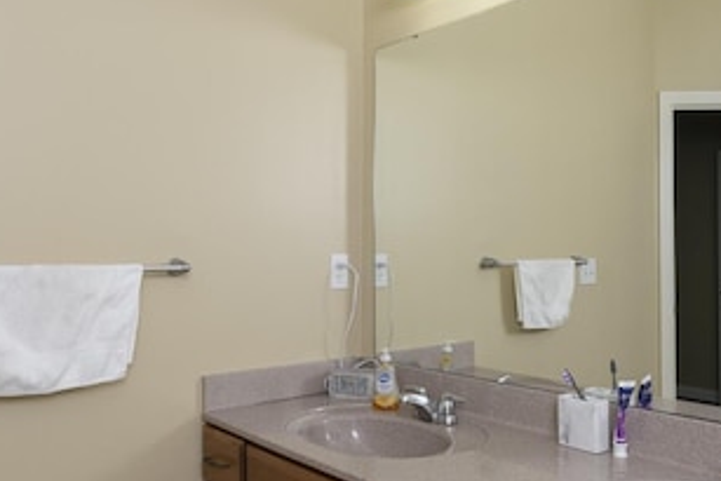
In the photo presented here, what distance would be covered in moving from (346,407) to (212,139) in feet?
2.75

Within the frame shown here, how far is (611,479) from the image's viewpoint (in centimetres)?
124

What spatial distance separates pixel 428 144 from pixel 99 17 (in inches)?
37.5

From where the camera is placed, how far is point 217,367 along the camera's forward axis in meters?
1.93

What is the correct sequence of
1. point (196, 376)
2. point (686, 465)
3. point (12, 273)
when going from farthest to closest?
point (196, 376), point (12, 273), point (686, 465)

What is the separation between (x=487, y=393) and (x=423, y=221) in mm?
580

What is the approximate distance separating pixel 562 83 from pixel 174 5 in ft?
3.45

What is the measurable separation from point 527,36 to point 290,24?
73cm

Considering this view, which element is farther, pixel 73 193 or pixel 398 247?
pixel 398 247

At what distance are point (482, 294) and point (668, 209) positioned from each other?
0.60 meters

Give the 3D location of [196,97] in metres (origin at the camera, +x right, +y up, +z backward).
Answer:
(-0.44, 0.39, -1.90)

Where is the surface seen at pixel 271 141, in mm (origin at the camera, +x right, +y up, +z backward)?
(-255, 290, -2040)

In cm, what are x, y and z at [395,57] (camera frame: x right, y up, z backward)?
(12, 58, -216)

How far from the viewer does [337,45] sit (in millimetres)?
2195

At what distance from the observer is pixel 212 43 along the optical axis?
76.3 inches

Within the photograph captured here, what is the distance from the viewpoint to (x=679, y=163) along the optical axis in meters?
1.47

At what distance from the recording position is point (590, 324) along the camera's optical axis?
161cm

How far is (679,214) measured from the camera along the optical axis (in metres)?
1.48

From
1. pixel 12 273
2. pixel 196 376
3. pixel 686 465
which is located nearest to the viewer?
pixel 686 465

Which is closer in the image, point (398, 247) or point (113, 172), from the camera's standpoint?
point (113, 172)

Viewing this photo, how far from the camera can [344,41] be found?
7.25ft

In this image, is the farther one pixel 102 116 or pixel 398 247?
pixel 398 247

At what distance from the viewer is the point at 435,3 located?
6.59 feet
